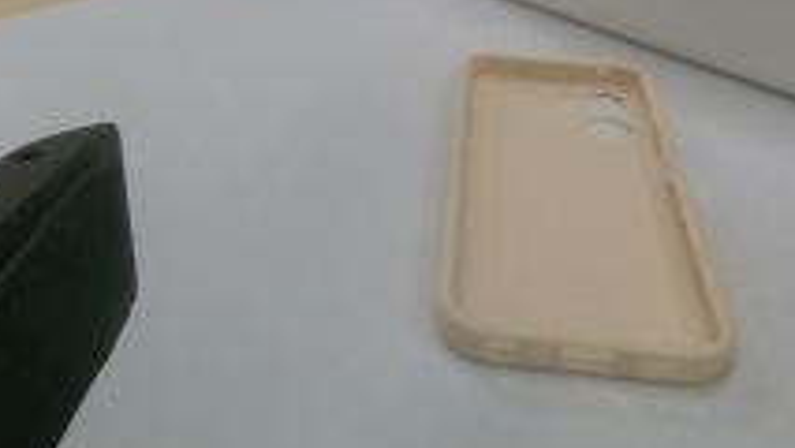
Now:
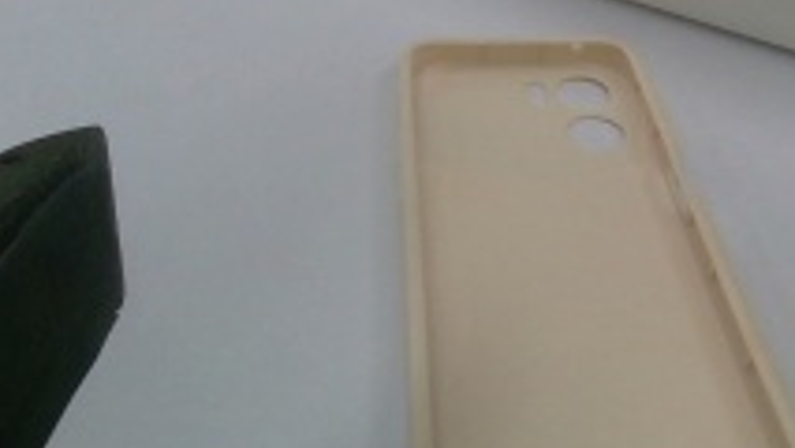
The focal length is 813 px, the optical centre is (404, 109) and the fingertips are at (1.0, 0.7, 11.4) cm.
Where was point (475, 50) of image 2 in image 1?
[521, 65]
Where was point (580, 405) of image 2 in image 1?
[565, 281]
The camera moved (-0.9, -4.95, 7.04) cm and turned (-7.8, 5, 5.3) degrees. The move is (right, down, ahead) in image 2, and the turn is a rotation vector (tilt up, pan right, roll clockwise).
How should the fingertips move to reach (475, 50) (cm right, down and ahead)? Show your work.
Match in image 1: (521, 65)
Lens distortion: small
With the camera's turn undone = (521, 65) rotated by (7.8, -5, -5.3) degrees = (441, -54)
Shift in y = -54 − 50 = -104 px
Pixels from centre = -54 − 109 = -163 px
Depth = (focal length × move down − pixels from centre × move ahead) ÷ shift = (813 × (-4.95) − (-163) × 7.04) ÷ (-104) = (-4024.35 − (-1147.52)) ÷ (-104) = -2876.83 ÷ (-104) = 27.7 cm
Right of the camera = (x − centre x) × depth ÷ focal length = (475 − 404) × 27.7 ÷ 813 = 2.4 cm
Down from the camera = (y − centre y) × depth ÷ focal length = (50 − 109) × 27.7 ÷ 813 = -2.0 cm
Offset = (right, down, depth) − fingertips = (2.4, -2.0, 27.7) − (1.0, 0.7, 11.4) = (1.4, -2.7, 16.3) cm
Is that point where the fingertips would close? no
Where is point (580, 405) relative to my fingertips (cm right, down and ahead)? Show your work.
Match in image 1: (565, 281)
Lens distortion: small
With the camera's turn undone = (565, 281) rotated by (7.8, -5, -5.3) degrees = (500, 155)
Shift in y = 155 − 405 = -250 px
Pixels from centre = 155 − 109 = 46 px
Depth = (focal length × move down − pixels from centre × move ahead) ÷ shift = (813 × (-4.95) − 46 × 7.04) ÷ (-250) = (-4024.35 − 323.84) ÷ (-250) = -4348.19 ÷ (-250) = 17.4 cm
Right of the camera = (x − centre x) × depth ÷ focal length = (580 − 404) × 17.4 ÷ 813 = 3.8 cm
Down from the camera = (y − centre y) × depth ÷ focal length = (405 − 109) × 17.4 ÷ 813 = 6.3 cm
Offset = (right, down, depth) − fingertips = (3.8, 6.3, 17.4) − (1.0, 0.7, 11.4) = (2.8, 5.6, 6.0) cm
Is that point where the fingertips would close? no
